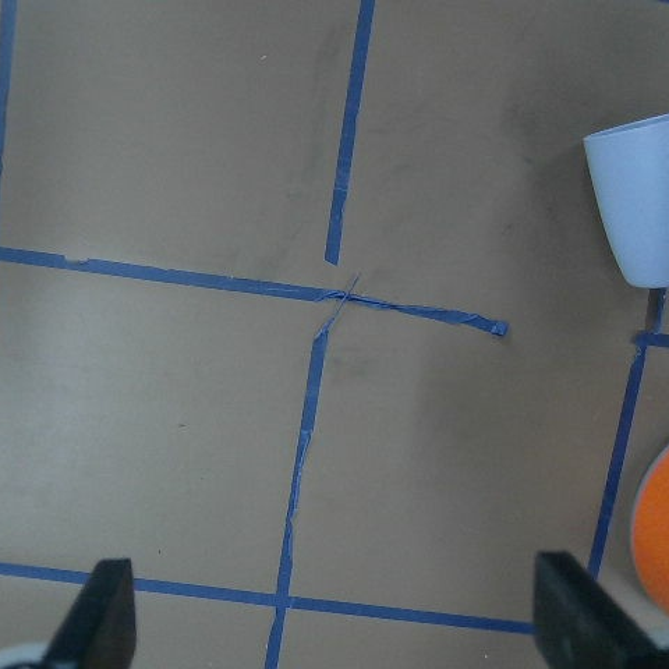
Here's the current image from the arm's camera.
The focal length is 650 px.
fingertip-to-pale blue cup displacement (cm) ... right by 21.9; up by 13.7; forward by 26.0
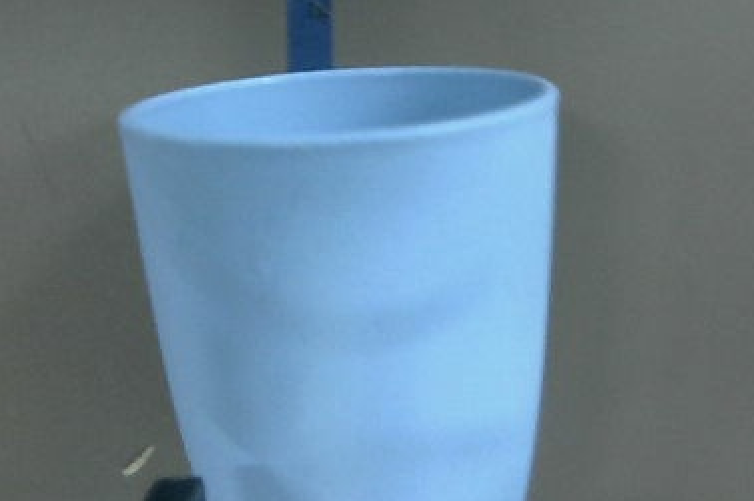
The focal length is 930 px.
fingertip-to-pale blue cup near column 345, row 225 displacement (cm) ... left by 2.4; up by 4.7; forward by 0.0
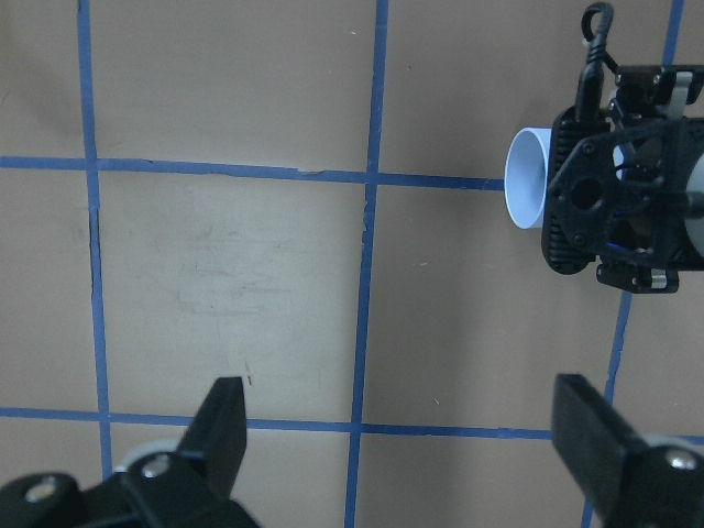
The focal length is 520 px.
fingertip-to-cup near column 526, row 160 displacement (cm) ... right by 12.0; up by 6.6; forward by 29.3
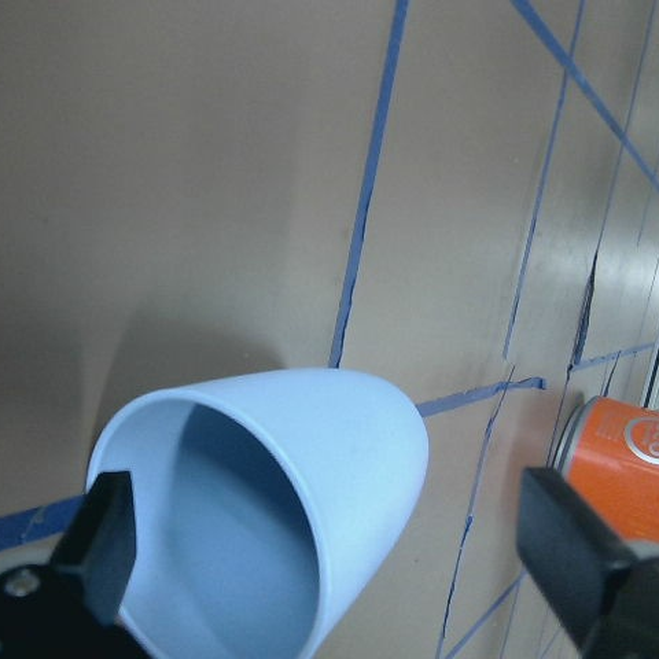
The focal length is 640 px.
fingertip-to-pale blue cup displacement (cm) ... left by 2.8; down by 4.4; forward by 3.2
